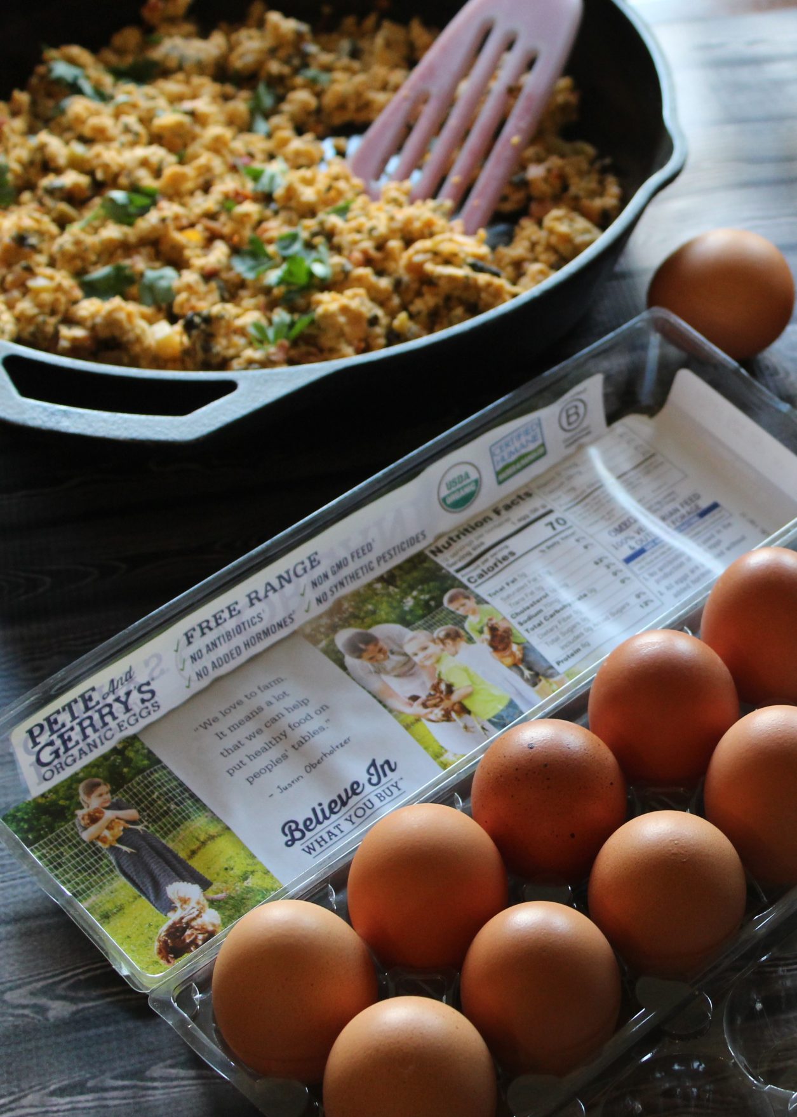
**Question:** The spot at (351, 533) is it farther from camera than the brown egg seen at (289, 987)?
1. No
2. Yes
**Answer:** 2. Yes

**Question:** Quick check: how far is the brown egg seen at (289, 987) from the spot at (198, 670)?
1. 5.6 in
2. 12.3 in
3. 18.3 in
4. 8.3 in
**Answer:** 1. 5.6 in

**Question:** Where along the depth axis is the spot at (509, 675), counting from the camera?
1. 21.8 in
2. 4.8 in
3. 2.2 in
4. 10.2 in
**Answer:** 1. 21.8 in

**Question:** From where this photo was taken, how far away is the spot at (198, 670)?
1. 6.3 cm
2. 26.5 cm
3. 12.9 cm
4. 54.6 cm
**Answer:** 4. 54.6 cm

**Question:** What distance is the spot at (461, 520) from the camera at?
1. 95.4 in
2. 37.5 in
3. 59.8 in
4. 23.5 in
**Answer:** 4. 23.5 in

